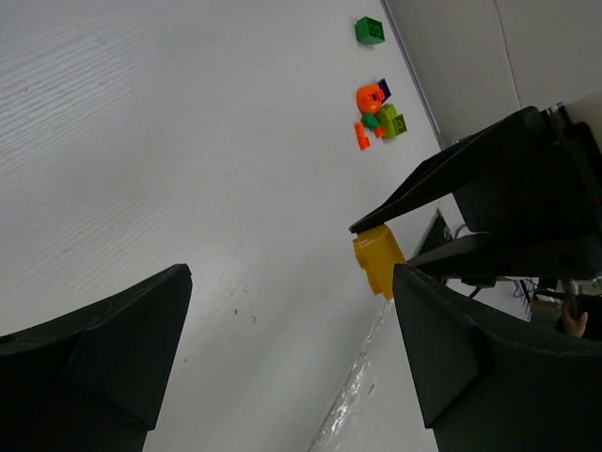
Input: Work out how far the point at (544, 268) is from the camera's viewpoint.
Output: approximately 174 millimeters
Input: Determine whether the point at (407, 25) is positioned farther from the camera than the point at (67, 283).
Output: yes
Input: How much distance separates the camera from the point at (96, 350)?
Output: approximately 83 millimeters
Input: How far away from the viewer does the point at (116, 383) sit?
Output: approximately 91 millimeters
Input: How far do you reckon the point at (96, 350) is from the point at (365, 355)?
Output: approximately 505 millimeters
